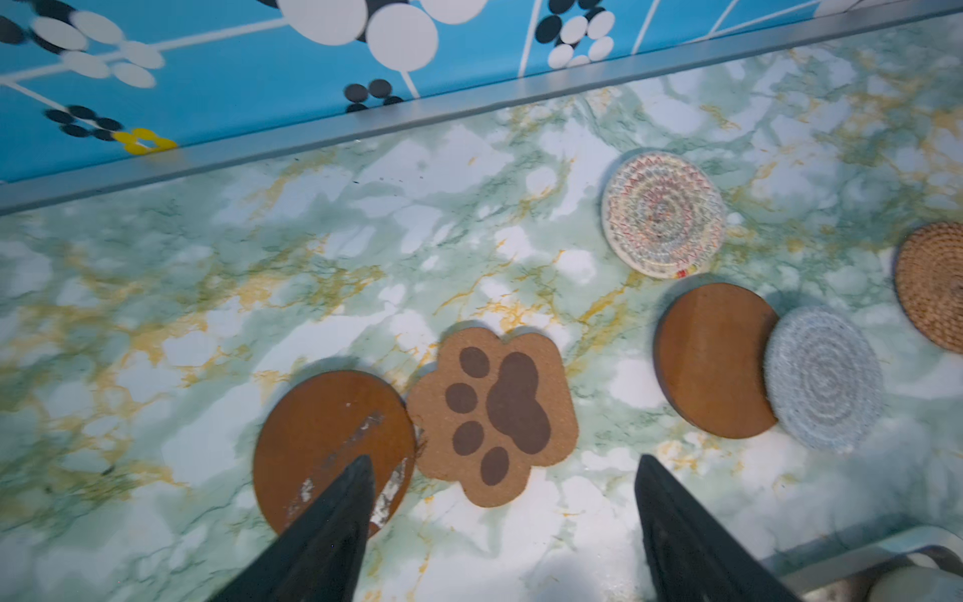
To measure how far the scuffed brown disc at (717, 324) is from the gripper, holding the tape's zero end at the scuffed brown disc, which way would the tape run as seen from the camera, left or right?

Left.

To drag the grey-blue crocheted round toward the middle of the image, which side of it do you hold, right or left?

Left.

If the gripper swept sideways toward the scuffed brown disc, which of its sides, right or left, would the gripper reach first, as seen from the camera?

Left.

